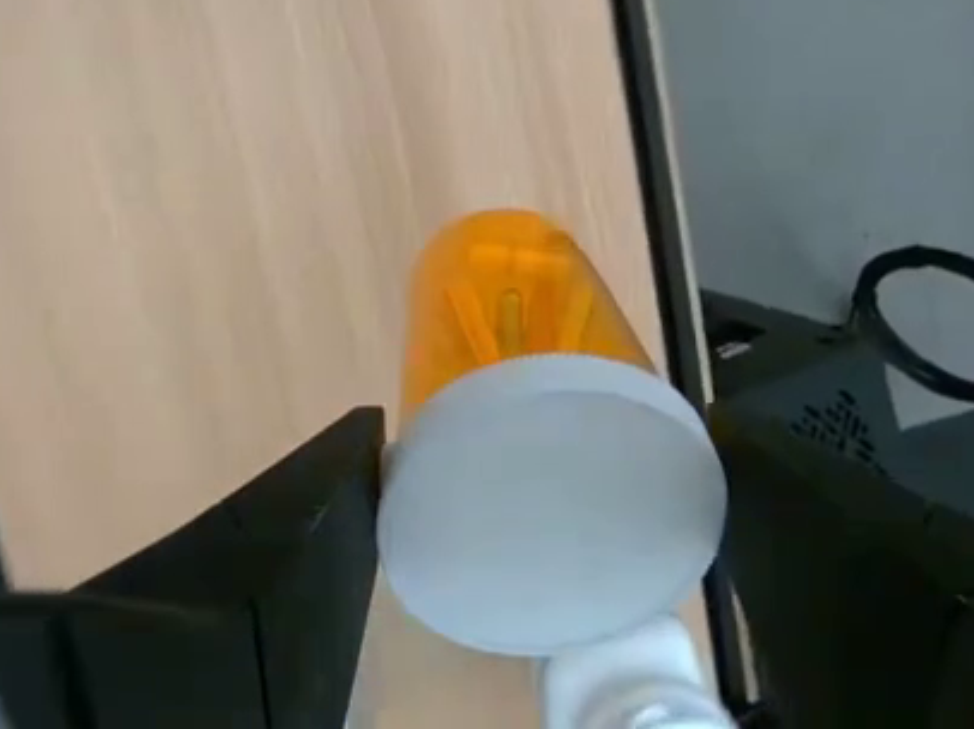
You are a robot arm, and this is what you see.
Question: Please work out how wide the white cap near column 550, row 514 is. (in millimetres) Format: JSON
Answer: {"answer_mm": 42}

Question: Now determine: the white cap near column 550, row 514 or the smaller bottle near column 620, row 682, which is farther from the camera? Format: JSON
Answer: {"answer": "smaller bottle"}

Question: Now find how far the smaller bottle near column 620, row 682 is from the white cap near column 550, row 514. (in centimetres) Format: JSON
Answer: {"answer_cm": 10}

